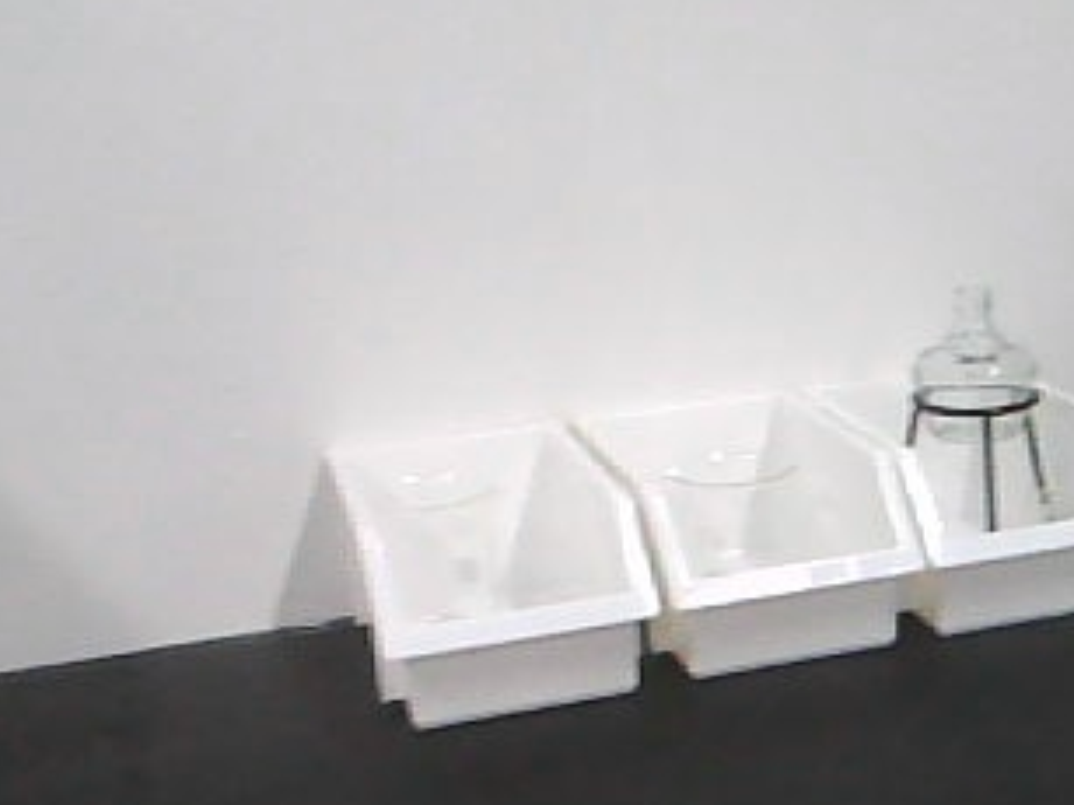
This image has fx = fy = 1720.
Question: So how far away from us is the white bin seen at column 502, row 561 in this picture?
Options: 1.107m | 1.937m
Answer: 1.107m

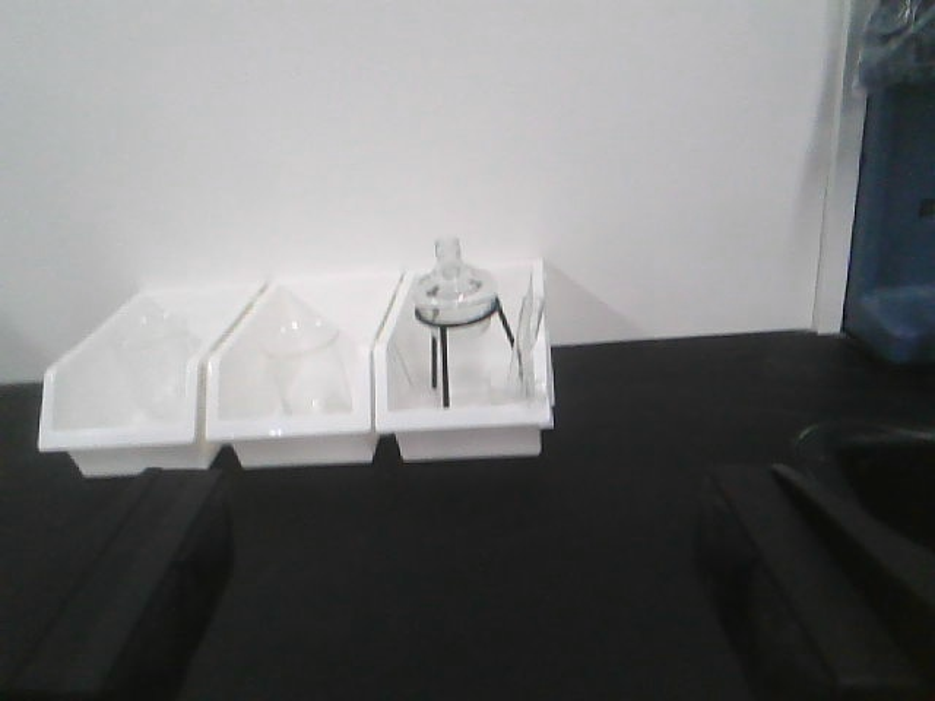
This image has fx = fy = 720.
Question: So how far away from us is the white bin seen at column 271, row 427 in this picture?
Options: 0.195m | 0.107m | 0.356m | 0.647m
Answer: 0.647m

